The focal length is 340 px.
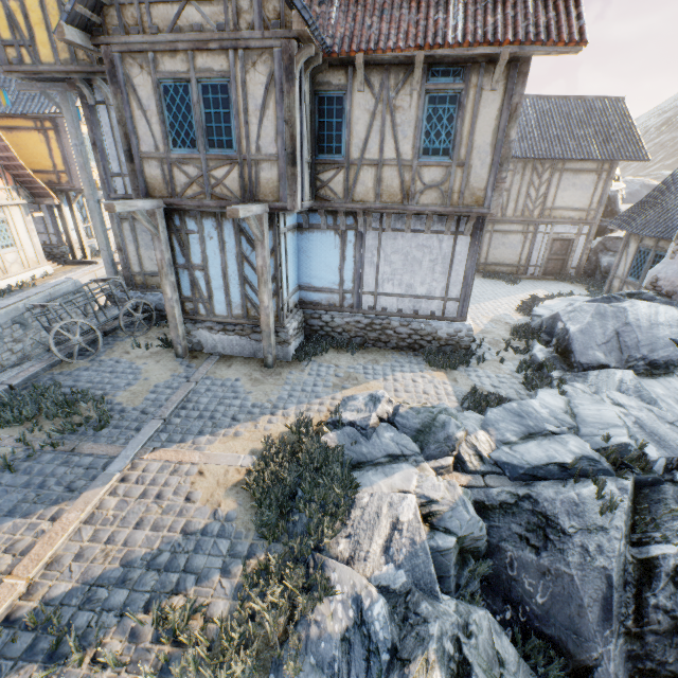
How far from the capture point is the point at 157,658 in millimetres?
3582

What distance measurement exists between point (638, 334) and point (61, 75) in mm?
16865

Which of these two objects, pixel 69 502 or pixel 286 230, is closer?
pixel 69 502

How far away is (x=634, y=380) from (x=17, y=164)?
915 inches

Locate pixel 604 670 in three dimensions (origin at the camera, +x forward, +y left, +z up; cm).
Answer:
(437, -342, -426)

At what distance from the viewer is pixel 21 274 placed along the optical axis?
607 inches

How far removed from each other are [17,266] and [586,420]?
2191cm

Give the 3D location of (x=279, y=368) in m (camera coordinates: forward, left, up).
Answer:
(9.15, 1.62, -0.79)

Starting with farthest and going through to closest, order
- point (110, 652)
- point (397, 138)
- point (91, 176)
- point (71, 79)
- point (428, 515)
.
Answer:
point (91, 176) → point (71, 79) → point (397, 138) → point (428, 515) → point (110, 652)

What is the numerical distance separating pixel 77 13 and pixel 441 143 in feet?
24.8

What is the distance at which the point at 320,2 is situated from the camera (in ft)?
24.3

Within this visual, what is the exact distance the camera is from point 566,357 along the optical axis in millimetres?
9375

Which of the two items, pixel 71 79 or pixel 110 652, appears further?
pixel 71 79

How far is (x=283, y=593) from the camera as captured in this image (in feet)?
13.2

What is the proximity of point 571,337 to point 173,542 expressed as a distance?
10.3 metres

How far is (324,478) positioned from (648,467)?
5920mm

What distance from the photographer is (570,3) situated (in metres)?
6.53

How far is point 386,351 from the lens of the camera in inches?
403

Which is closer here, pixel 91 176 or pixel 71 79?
pixel 71 79

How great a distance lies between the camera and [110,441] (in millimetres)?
6480

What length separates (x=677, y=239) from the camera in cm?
1089

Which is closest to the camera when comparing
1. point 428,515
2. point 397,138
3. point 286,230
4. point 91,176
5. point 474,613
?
point 474,613

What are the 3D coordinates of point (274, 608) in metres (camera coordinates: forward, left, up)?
(4.02, 0.76, -3.20)
